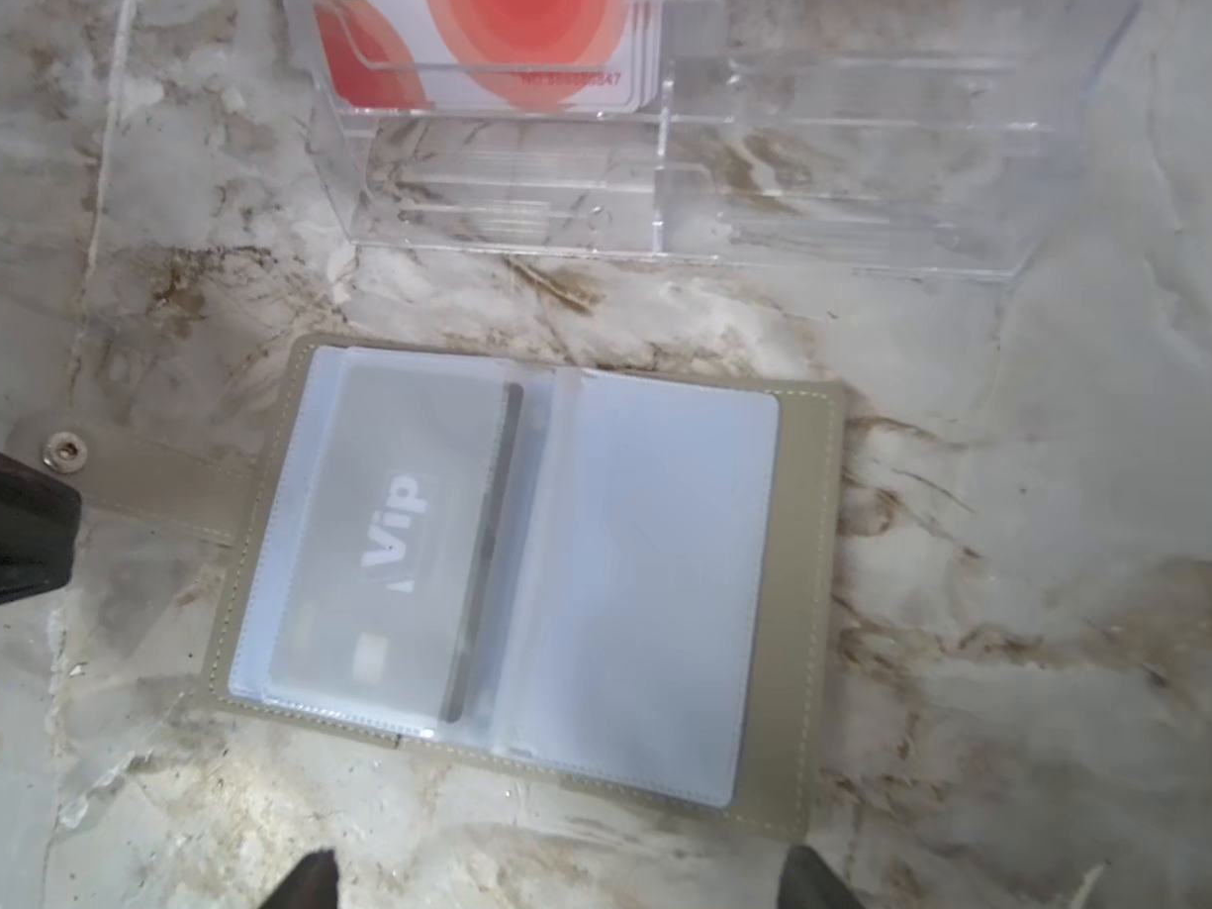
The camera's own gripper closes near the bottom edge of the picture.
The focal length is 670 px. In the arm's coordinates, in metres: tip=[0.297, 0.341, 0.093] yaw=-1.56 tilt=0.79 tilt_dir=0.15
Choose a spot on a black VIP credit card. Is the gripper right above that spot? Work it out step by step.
Black VIP credit card: at (411, 473)
Where the gripper would land: (601, 829)
Offset right in the image ≈ -0.051 m
Offset up in the image ≈ 0.085 m
Image right, in the arm's axes = (cos(yaw), sin(yaw)) = (cos(-1.56), sin(-1.56)) = (0.011, -1.000)
Image up, in the arm's axes = (-sin(yaw), cos(yaw)) = (1.000, 0.011)
Move = offset right × image right + offset up × image up = -0.051 × (0.011, -1.000) + 0.085 × (1.000, 0.011) = (0.084, 0.052) m
Goal = tip + move = (0.297, 0.341) + (0.084, 0.052) = (0.381, 0.393) m
Distance to move = √(0.084² + 0.052²) = 0.099 m
Lined up (within 0.02 m)? 0.099 ≥ 0.02, so no
